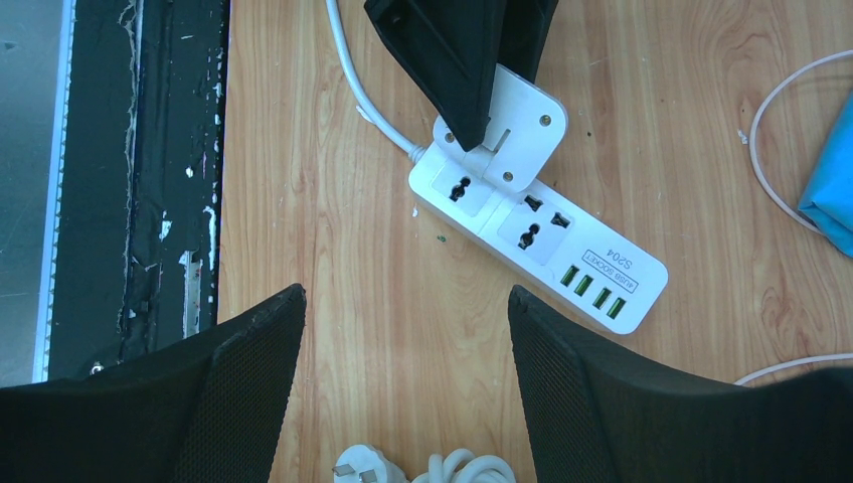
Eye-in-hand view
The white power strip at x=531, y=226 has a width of 5cm.
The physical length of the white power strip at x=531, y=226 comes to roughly 16cm.
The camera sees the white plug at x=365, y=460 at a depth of 25cm.
